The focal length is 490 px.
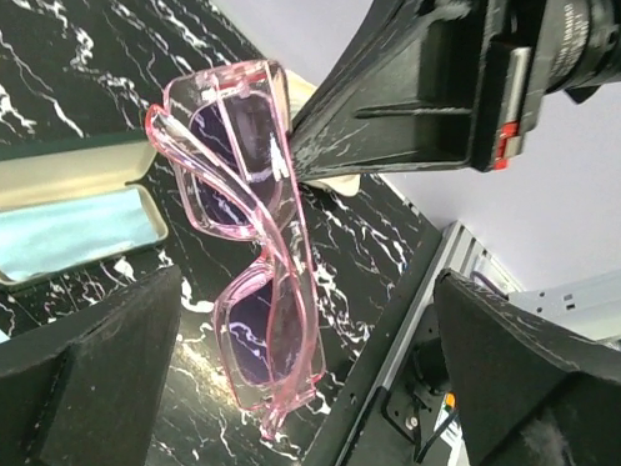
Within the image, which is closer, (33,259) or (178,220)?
(33,259)

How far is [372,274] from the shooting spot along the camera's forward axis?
0.665m

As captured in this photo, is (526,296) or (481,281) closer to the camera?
(526,296)

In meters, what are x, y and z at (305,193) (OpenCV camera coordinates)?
(-0.007, -0.055, 0.664)

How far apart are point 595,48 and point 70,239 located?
423mm

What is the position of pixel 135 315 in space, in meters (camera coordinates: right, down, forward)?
(-0.040, 0.019, 0.111)

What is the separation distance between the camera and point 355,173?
0.196m

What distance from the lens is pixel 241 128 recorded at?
0.542 feet

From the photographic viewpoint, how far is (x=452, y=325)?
0.132 meters

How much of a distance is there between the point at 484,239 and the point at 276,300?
2.421ft

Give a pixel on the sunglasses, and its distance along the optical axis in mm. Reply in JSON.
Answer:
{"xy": [244, 206], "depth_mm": 172}

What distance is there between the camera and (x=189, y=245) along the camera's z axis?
1.705 feet

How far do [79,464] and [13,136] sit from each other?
46.9cm

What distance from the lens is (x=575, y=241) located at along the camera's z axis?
0.788 metres

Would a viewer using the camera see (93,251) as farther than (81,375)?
Yes

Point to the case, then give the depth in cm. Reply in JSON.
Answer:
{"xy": [61, 218], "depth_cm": 44.4}

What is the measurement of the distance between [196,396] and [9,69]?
1.255ft

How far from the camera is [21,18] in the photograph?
53.2 centimetres

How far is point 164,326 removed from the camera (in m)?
0.134
